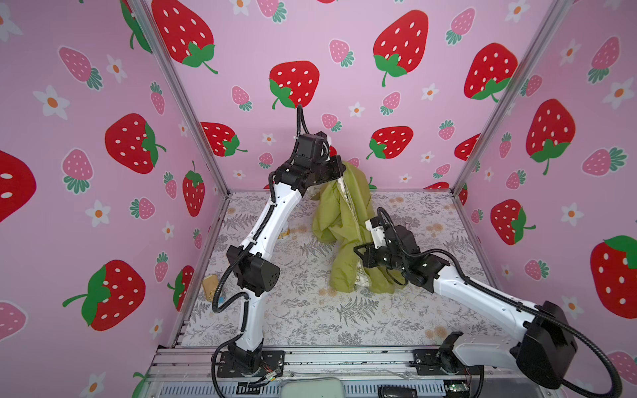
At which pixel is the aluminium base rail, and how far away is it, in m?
(428, 363), 0.751 m
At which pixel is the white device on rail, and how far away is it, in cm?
(301, 387), 68.5 cm
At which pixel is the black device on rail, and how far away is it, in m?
(384, 392), 0.712 m
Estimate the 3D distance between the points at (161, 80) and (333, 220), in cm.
74.6
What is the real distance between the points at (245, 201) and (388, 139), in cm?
73.7
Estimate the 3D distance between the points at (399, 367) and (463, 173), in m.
0.909
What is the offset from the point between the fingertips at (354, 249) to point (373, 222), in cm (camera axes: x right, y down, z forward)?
4.8, -9.2, -7.5
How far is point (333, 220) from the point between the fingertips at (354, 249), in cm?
14.5
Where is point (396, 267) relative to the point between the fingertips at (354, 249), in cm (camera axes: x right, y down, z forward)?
9.9, 2.6, -14.7
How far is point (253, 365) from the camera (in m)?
0.665
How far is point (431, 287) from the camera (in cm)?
56.8
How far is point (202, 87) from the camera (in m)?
0.878
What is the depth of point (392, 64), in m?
0.832
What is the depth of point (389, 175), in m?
1.210
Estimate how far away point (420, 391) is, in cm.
71.3
